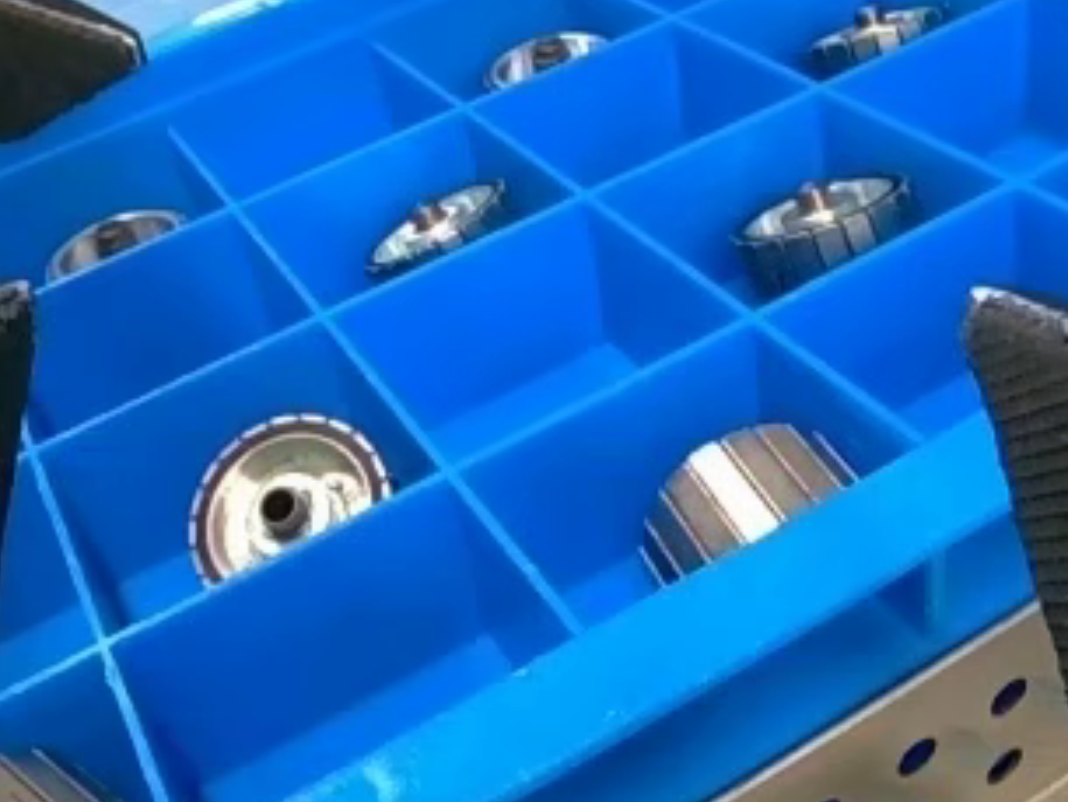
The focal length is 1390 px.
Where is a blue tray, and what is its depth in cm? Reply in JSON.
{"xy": [516, 379], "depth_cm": 25.6}
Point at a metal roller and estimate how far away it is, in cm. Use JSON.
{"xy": [772, 471], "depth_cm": 19.3}
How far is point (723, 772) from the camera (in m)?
0.151
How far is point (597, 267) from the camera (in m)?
0.255
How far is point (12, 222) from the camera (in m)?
0.309
